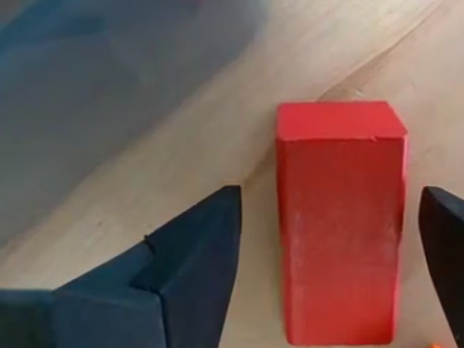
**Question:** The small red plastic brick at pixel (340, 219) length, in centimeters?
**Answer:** Around 6.4 cm

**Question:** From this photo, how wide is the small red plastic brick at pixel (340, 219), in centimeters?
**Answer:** Around 2.9 cm

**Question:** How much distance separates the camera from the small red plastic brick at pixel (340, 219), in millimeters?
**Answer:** Around 105 mm

